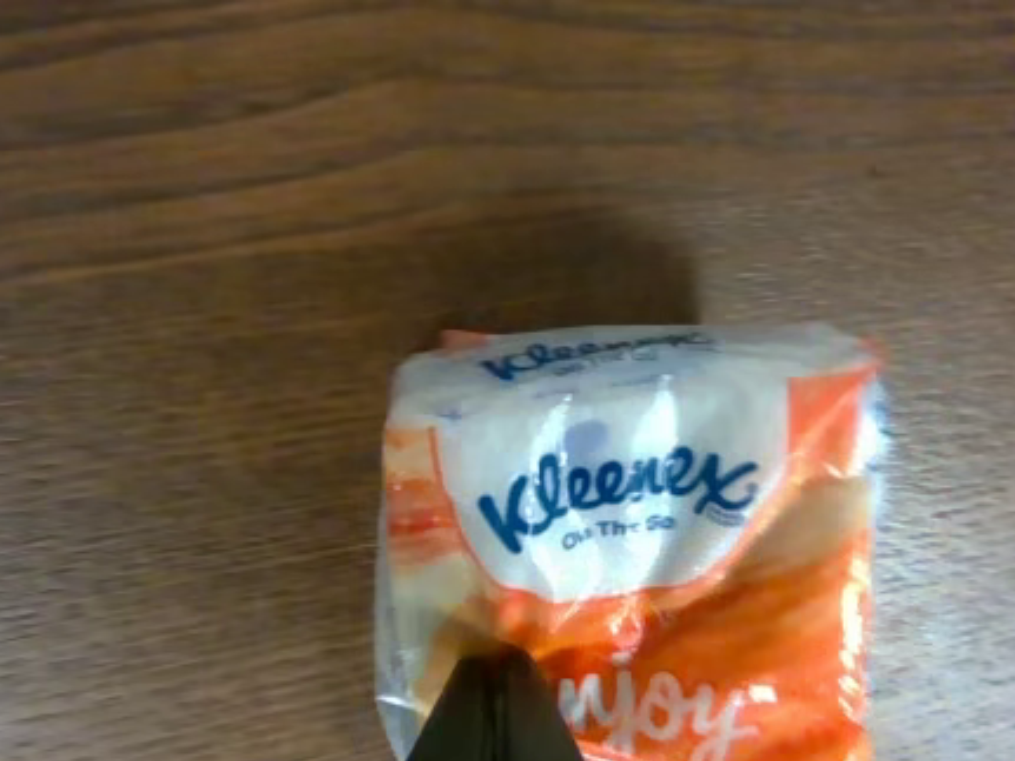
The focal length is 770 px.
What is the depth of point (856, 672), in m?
0.095
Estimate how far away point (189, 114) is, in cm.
8.7
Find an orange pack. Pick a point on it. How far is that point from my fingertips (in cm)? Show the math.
Where the fingertips would meet: at (494, 696), depth ≈ 9.5 cm
Orange pack: at (632, 462), depth ≈ 8.4 cm
Forward = object depth − fingertip depth = 8.4 − 9.5 = -1.1 cm
Right of the fingertips ≈ 1.5 cm
Down from the fingertips ≈ -3.0 cm
Distance = √(forward² + right² + down²) = √((-1.1)² + 1.5² + (-3.0)²) = 3.5 cm
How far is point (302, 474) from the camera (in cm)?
10.0
